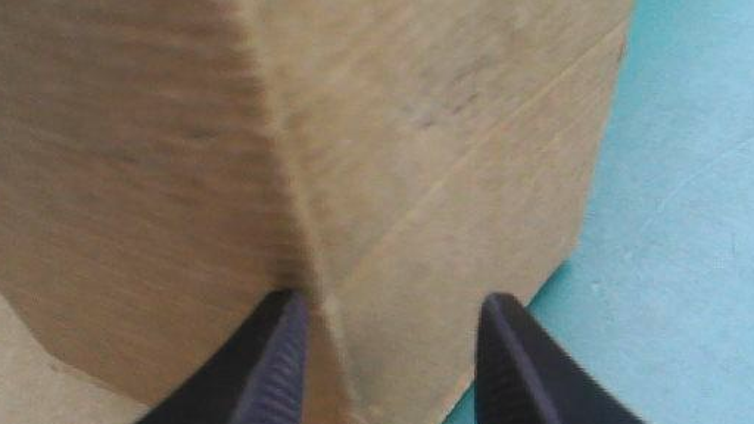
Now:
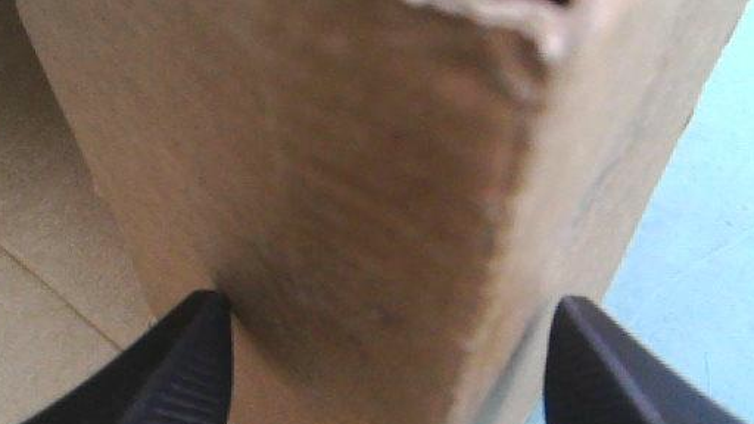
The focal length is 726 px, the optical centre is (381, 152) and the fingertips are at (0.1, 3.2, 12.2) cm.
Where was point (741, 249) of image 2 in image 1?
out of view
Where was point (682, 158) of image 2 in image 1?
[713, 55]
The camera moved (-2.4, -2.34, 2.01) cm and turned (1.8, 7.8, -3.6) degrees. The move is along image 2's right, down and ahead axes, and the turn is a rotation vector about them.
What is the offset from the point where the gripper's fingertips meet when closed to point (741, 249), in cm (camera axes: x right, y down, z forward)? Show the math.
In image 1: out of view, so can't triangulate
Depth ≈ 25.9 cm
Right of the camera ≈ 12.7 cm
Down from the camera ≈ 3.4 cm
Offset = (right, down, depth) - fingertips = (12.7, 3.4, 25.9) - (0.1, 3.2, 12.2) = (12.6, 0.2, 13.7) cm
Is that point where the fingertips would close? no
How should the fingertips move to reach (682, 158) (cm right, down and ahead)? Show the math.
In image 1: (713, 55)
Lens distortion: small
With the camera's turn undone = (713, 55) rotated by (-1.8, -7.8, 3.6) degrees = (603, 99)
Disparity in x = 603 - 682 = -79 px
Pixels from centre = 603 - 381 = 222 px
Depth = (focal length · move right - pixels from centre · move ahead) / disparity = (726 · (-2.4) - 222 · 2.01) / (-79) = (-1742.4 - 446.22) / (-79) = -2188.62 / (-79) = 27.7 cm
Right of the camera = (x - centre x) · depth / focal length = (682 - 381) · 27.7 / 726 = 11.5 cm
Down from the camera = (y - centre y) · depth / focal length = (158 - 152) · 27.7 / 726 = 0.2 cm
Offset = (right, down, depth) - fingertips = (11.5, 0.2, 27.7) - (0.1, 3.2, 12.2) = (11.4, -3.0, 15.5) cm
Is that point where the fingertips would close? no
